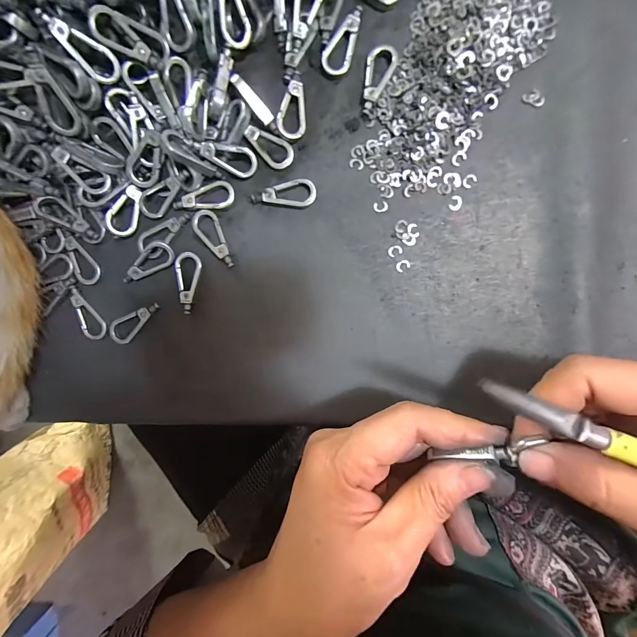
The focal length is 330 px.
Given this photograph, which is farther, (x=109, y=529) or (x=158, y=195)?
(x=109, y=529)

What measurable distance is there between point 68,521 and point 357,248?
1.004 metres

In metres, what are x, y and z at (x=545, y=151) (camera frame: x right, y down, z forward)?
(0.124, -0.091, 0.180)

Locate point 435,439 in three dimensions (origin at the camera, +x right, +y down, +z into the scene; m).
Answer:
(0.051, 0.053, 0.142)

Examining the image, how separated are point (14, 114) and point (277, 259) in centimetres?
15.7

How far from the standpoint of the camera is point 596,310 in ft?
0.600

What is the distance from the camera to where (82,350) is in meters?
0.206

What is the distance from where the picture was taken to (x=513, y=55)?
0.578ft

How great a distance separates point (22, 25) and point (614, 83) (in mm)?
302

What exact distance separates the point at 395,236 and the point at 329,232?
39 mm

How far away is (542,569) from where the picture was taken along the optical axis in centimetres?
28.3

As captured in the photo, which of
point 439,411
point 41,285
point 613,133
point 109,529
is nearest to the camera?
point 439,411

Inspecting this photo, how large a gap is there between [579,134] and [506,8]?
7.7cm

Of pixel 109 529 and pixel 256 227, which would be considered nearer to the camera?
pixel 256 227

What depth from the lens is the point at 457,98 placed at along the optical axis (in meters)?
0.178

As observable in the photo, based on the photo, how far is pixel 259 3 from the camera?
183mm

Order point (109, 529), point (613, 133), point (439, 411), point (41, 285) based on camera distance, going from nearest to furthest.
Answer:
point (439, 411), point (613, 133), point (41, 285), point (109, 529)

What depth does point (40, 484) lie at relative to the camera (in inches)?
30.24

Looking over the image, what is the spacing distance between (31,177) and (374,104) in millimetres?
198

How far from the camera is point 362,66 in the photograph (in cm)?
18.5

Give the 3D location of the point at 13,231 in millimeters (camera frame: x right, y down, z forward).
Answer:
(-178, -51, 192)

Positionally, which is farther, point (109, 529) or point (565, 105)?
point (109, 529)

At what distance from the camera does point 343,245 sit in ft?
0.645
